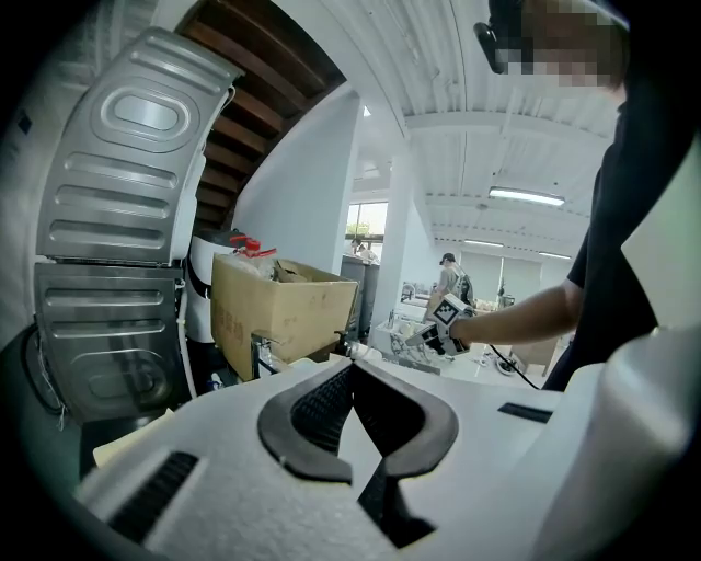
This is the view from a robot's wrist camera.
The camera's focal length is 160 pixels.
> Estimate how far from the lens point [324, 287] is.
0.646 metres
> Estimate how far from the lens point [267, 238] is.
1.420 metres
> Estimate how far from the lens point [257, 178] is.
1.628 metres
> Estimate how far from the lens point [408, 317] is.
1.730 metres
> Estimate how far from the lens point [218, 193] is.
1.495 metres
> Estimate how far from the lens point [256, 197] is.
1.595 metres
